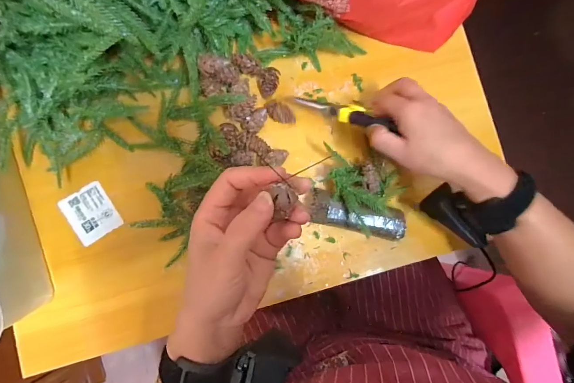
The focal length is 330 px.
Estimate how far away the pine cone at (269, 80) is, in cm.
39.0
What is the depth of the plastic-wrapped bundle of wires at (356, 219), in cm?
38.1
